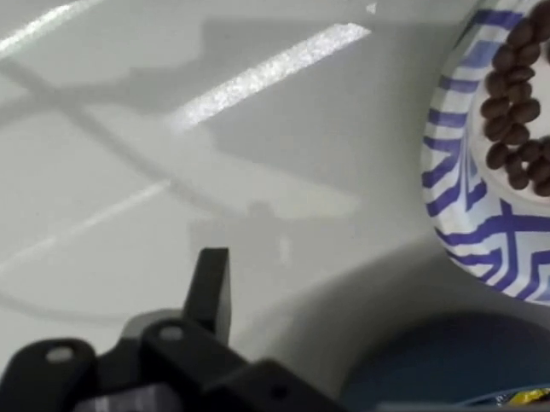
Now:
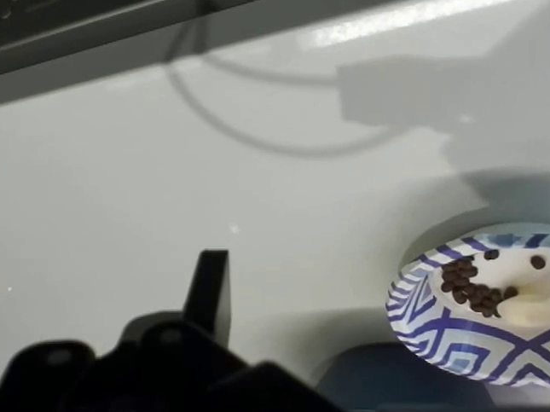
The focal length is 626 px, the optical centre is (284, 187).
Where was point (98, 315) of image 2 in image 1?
out of view
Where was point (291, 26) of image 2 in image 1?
out of view
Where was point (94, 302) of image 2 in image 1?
out of view
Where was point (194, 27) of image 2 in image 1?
out of view
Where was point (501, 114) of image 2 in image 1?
out of view
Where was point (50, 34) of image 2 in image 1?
out of view
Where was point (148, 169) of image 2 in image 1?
out of view
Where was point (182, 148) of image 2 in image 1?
out of view
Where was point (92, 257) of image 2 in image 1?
out of view
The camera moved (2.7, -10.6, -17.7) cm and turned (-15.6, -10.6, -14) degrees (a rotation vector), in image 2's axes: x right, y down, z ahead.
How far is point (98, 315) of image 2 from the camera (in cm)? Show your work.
Same point in image 1: out of view, so can't triangulate
Estimated depth ~ 50.8 cm
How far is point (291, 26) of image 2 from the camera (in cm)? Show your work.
Same point in image 1: out of view, so can't triangulate
Estimated depth ~ 27.2 cm
